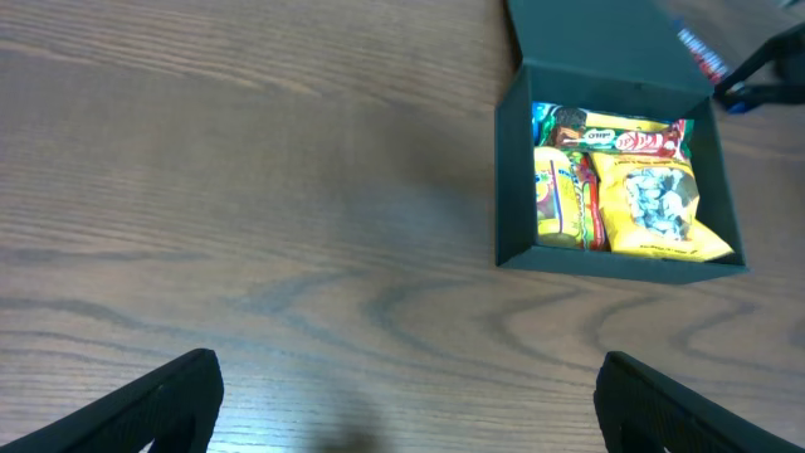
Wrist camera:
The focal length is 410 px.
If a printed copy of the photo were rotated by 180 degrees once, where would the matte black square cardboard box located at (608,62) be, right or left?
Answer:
left
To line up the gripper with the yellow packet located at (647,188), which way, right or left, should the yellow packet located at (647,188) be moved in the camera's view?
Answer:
left
